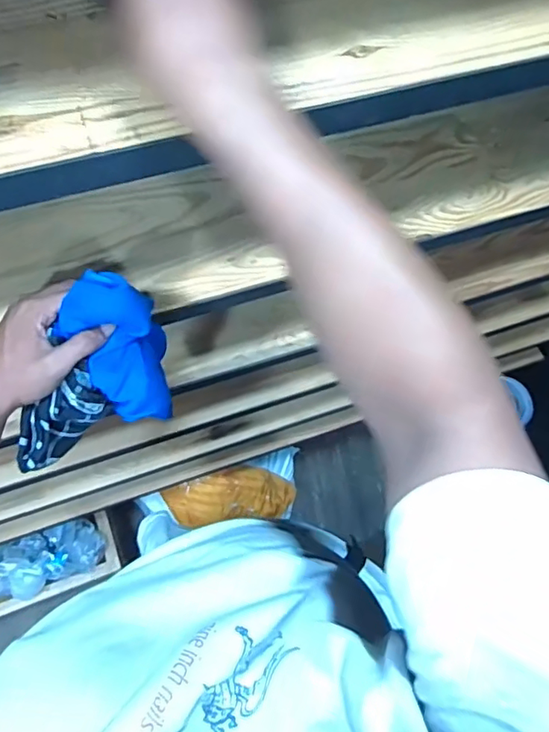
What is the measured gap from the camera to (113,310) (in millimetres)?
468

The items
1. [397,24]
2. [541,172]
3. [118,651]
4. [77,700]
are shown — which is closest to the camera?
[77,700]

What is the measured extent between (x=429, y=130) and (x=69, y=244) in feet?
1.492

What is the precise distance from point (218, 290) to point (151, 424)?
470 mm

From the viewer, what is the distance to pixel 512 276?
878 mm

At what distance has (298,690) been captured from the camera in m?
0.283

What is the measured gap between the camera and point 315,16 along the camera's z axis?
1.365ft

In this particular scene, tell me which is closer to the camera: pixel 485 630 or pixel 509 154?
pixel 485 630

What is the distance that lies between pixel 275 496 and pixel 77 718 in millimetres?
1452

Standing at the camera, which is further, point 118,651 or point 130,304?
point 130,304

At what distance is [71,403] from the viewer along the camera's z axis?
1.657 ft

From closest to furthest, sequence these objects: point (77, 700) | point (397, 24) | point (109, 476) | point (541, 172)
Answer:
point (77, 700) < point (397, 24) < point (541, 172) < point (109, 476)

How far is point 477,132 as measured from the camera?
2.287 ft

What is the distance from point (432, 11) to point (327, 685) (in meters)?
0.481

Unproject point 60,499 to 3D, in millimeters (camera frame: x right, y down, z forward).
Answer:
(-450, 280, 1156)

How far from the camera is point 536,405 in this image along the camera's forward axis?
1.584 m

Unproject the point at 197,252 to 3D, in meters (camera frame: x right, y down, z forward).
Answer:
(-0.084, -0.123, 0.595)

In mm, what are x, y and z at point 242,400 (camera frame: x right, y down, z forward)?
(-58, 63, 999)

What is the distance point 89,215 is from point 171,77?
0.323 metres

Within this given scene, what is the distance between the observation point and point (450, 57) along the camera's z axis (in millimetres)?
403

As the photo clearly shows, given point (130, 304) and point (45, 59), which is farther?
point (130, 304)

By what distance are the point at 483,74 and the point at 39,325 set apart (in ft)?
1.346

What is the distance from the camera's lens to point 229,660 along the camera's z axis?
1.109ft
